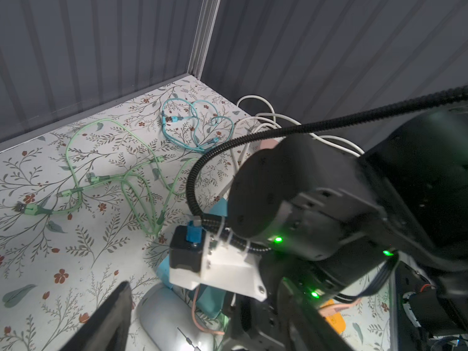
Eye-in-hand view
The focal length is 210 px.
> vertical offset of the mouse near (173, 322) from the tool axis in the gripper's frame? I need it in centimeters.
18.8 cm down
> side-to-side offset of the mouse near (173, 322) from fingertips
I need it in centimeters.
3.8 cm to the left
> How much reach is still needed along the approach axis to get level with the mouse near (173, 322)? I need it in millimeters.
92 mm
